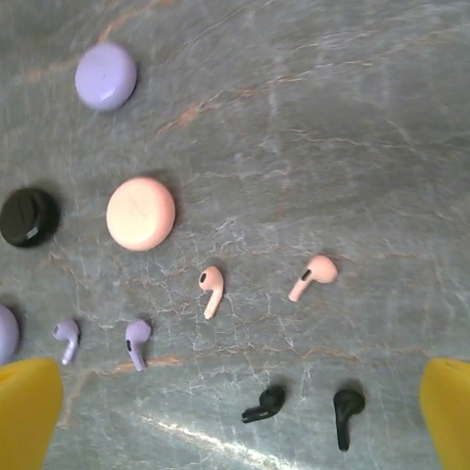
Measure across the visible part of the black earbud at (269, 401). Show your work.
Real size ~ 2.7 cm
Edge pixels: (252, 421), (282, 388)
Size in pixels = sqrt((282 - 252)**2 + (421 - 388)**2) = 45 px
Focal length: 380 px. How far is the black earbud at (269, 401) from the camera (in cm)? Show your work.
Distance from the camera = focal length * real size / size in pixels = 380 * 2.7 / 45 = 22.8 cm
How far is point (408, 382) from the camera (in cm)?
20.1
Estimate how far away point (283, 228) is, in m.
0.24
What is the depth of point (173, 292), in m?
0.26
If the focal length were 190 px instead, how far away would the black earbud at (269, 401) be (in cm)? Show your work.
Distance from the camera = focal length * real size / size in pixels = 190 * 2.7 / 45 = 11.4 cm
